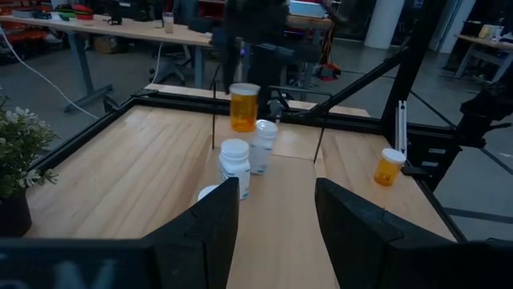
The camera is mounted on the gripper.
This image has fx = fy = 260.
In reality, the orange bottle seen at <243, 91> is 1.6 inches wide.
Taking its longest dimension, the orange bottle seen at <243, 91> measures about 3.0 inches.
